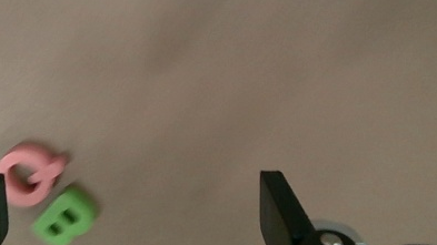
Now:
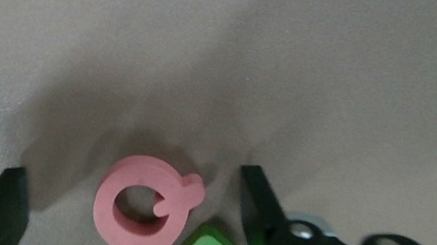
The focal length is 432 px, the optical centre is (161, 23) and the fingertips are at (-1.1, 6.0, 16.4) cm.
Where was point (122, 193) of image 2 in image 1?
[13, 167]
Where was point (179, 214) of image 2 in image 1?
[47, 180]
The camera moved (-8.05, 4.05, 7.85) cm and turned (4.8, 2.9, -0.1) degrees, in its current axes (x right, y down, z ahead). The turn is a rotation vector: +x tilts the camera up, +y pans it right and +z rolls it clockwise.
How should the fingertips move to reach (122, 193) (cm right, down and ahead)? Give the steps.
In image 1: (13, 167)
Lens distortion: small
Without the rotation = (13, 167) rotated by (-4.8, -2.9, 0.1) degrees = (-18, 211)
Shift in x = -18 - 122 = -140 px
Pixels from centre = -18 - 161 = -179 px
Depth = (focal length * move right - pixels from centre * move ahead) / shift = (432 * (-8.05) - (-179) * 7.85) / (-140) = (-3477.6 - (-1405.15)) / (-140) = -2072.45 / (-140) = 14.8 cm
Right of the camera = (x - centre x) * depth / focal length = (122 - 161) * 14.8 / 432 = -1.3 cm
Down from the camera = (y - centre y) * depth / focal length = (193 - 23) * 14.8 / 432 = 5.8 cm
Offset = (right, down, depth) - fingertips = (-1.3, 5.8, 14.8) - (-1.1, 6.0, 16.4) = (-0.2, -0.2, -1.6) cm
Between the fingers? yes
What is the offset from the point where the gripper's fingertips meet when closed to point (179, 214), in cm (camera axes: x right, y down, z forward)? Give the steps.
In image 1: (47, 180)
Lens distortion: small
Without the rotation = (47, 180) rotated by (-4.8, -2.9, 0.1) degrees = (18, 225)
Shift in x = 18 - 179 = -161 px
Pixels from centre = 18 - 161 = -143 px
Depth = (focal length * move right - pixels from centre * move ahead) / shift = (432 * (-8.05) - (-143) * 7.85) / (-161) = (-3477.6 - (-1122.55)) / (-161) = -2355.05 / (-161) = 14.6 cm
Right of the camera = (x - centre x) * depth / focal length = (179 - 161) * 14.6 / 432 = 0.6 cm
Down from the camera = (y - centre y) * depth / focal length = (214 - 23) * 14.6 / 432 = 6.5 cm
Offset = (right, down, depth) - fingertips = (0.6, 6.5, 14.6) - (-1.1, 6.0, 16.4) = (1.7, 0.5, -1.8) cm
Between the fingers? yes
